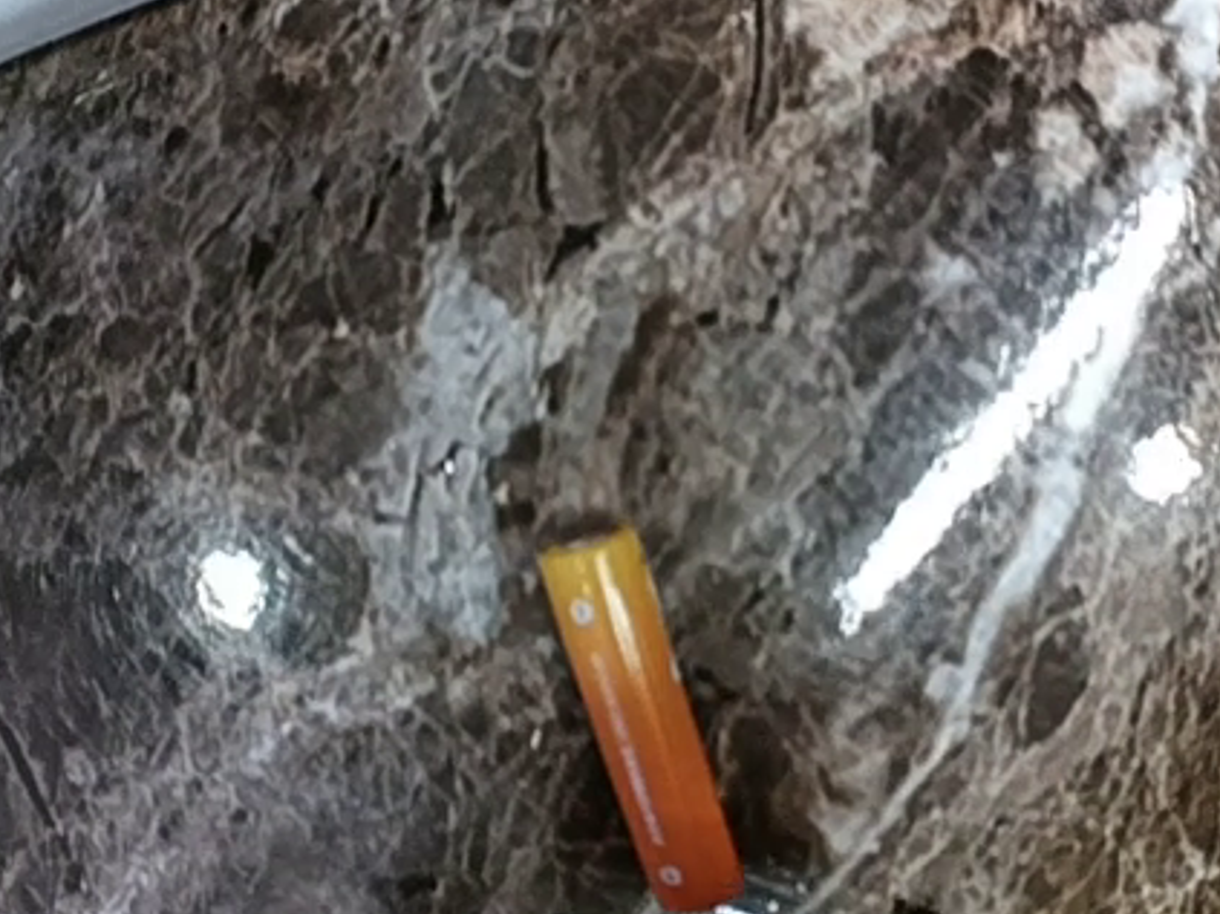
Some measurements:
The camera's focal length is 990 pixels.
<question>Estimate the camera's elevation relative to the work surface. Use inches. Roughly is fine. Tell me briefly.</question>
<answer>The camera is at 4 inches.</answer>
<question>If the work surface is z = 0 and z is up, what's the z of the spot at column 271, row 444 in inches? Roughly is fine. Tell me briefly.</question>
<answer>Its height is 0 inches.</answer>
